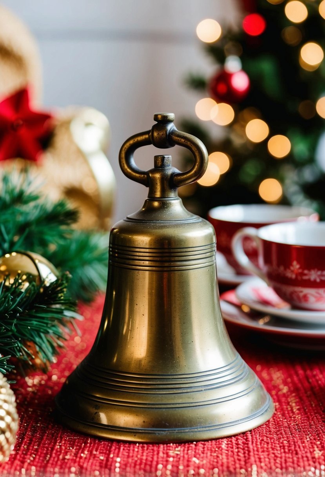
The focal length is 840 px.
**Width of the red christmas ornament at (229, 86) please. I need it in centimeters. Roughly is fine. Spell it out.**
five centimetres

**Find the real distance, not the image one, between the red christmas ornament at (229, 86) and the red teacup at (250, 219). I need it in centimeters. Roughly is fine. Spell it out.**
twenty-nine centimetres

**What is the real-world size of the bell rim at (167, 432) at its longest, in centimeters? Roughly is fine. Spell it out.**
twelve centimetres

